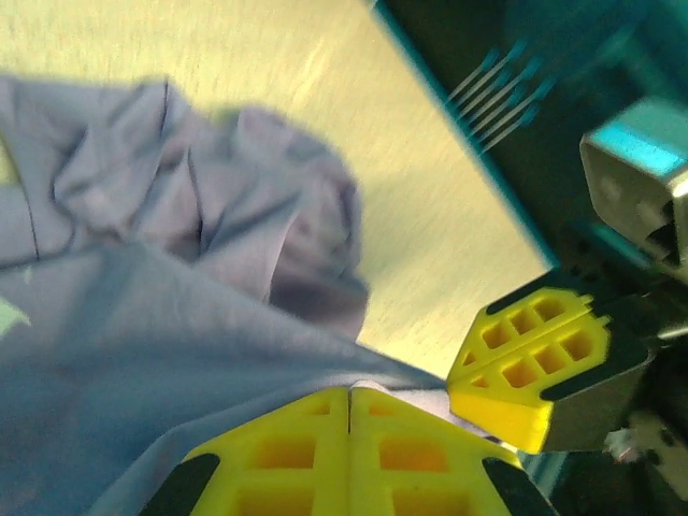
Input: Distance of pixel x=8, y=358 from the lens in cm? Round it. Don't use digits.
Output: Twenty centimetres
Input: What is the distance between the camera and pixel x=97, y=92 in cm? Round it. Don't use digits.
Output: Thirty-one centimetres
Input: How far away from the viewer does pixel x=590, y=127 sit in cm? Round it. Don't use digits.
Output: Sixty centimetres
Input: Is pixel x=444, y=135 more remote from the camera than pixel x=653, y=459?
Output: Yes
